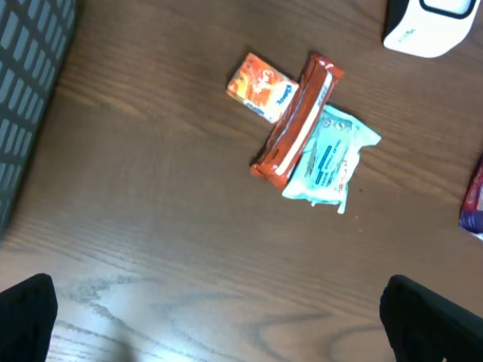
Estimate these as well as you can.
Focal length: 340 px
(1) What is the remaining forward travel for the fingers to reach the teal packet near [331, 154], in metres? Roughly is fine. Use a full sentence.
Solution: Projected onto the approach axis, the distance from the fingertips to the teal packet near [331, 154] comes to 0.31 m.
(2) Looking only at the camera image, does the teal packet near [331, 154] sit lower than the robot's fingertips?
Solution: No.
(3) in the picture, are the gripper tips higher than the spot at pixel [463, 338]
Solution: Yes.
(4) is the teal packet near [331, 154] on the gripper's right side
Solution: Yes.
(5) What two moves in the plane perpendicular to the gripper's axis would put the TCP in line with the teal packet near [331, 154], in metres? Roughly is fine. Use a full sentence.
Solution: It's 0.14 m right and 0.09 m down in the gripper's frame.
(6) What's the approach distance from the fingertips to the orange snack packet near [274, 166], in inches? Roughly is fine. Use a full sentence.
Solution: Looking down the gripper's axis, the fingertips are behind the orange snack packet near [274, 166] by 12 in.
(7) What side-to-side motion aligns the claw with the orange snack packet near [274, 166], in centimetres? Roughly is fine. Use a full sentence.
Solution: I need to move sideways to line up with the orange snack packet near [274, 166], and the move is 7 cm right.
